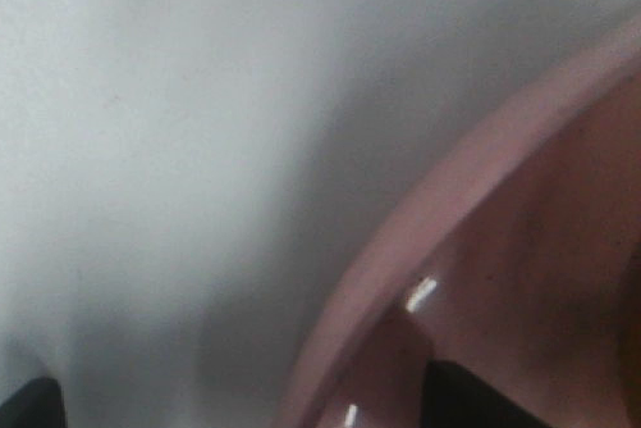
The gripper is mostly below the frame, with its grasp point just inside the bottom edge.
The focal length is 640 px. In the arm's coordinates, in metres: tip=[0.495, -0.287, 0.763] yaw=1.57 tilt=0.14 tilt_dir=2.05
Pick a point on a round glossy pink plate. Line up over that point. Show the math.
Round glossy pink plate: at (329, 342)
Going straight down, the gripper lands at: (233, 416)
Error right in the picture ≈ 0.016 m
Error up in the picture ≈ 0.017 m
Picture right, in the arm's axes = (cos(yaw), sin(yaw)) = (cos(1.57), sin(1.57)) = (0.001, 1.000)
Picture up, in the arm's axes = (-sin(yaw), cos(yaw)) = (-1.000, 0.001)
Move = error right × picture right + error up × picture up = 0.016 × (0.001, 1.000) + 0.017 × (-1.000, 0.001) = (-0.017, 0.016) m
Goal = tip + move = (0.495, -0.287) + (-0.017, 0.016) = (0.478, -0.271) m
Distance to move = √((-0.017)² + 0.016²) = 0.023 m
Lined up already (within 0.02 m)? 0.023 ≥ 0.02, so no
